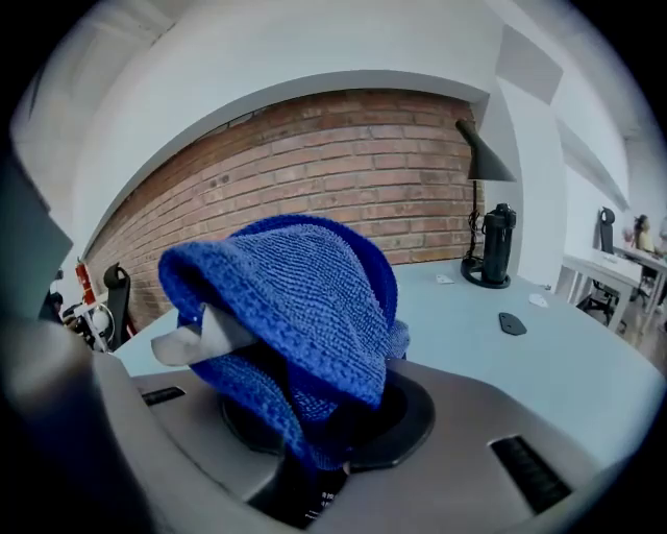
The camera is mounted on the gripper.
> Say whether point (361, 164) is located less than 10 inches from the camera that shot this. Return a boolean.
False
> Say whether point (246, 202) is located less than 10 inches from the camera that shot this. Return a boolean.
False
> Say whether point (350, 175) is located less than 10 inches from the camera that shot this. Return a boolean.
False
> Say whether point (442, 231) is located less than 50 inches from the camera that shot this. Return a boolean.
True
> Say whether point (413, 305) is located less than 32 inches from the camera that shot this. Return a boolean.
True
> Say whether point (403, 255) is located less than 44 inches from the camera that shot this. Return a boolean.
True
